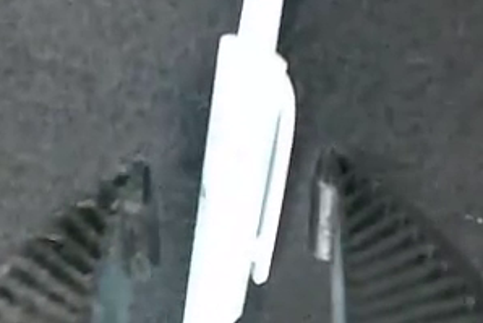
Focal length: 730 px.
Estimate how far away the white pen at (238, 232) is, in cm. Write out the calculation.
True size ≈ 1.5 cm
Endpoints: (195, 226), (274, 237)
Apparent size = √((274 − 195)² + (237 − 226)²) = 80 px
Depth = focal length × true size / apparent size = 730 × 1.5 / 80 = 13.7 cm
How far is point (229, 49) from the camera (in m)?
0.12
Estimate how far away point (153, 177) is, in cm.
13.4
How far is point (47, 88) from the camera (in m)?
0.13
